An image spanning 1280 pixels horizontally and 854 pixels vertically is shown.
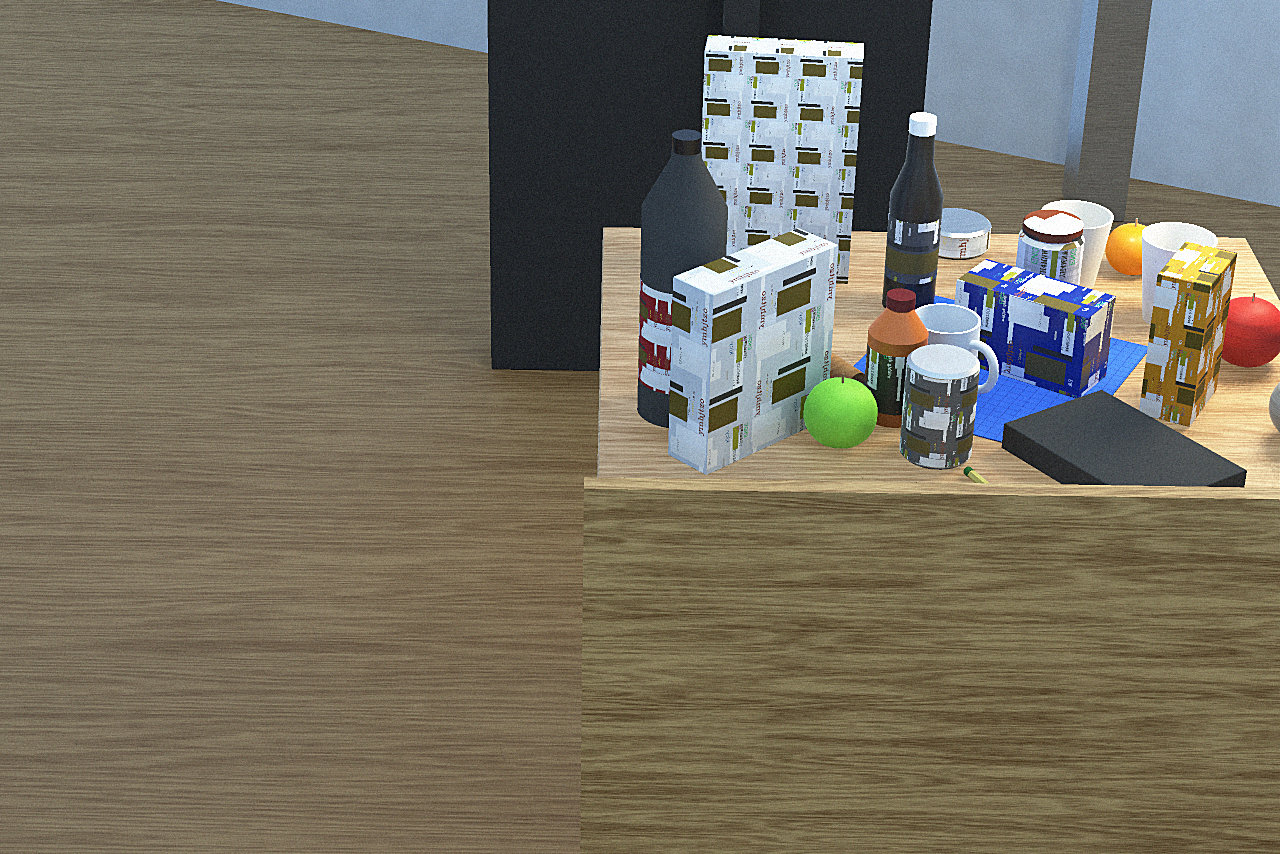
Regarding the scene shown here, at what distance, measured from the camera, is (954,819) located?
225.8 cm

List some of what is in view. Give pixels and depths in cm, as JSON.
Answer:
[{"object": "bottle", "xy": [915, 217], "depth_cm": 268.6}]

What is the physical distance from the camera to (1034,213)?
2712mm

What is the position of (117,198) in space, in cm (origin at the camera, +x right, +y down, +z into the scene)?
(-108.5, -47.5, 496.6)

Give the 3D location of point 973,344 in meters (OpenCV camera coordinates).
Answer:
(0.351, -0.087, 2.519)

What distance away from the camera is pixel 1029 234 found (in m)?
2.68

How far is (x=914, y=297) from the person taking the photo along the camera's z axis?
2463 millimetres

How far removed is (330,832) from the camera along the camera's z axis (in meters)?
3.15

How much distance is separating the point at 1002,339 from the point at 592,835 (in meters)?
0.73

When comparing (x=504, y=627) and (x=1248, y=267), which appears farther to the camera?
(x=504, y=627)

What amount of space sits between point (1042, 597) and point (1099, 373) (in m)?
0.53

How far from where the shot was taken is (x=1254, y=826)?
2.26 m

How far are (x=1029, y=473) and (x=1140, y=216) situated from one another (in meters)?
2.68

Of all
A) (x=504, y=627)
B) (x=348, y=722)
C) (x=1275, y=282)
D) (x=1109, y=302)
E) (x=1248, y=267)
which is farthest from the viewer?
(x=1275, y=282)

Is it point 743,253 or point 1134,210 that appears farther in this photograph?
point 1134,210

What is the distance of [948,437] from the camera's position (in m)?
2.41

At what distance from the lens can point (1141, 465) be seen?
7.843 feet

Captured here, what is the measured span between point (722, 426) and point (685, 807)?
1.287 ft
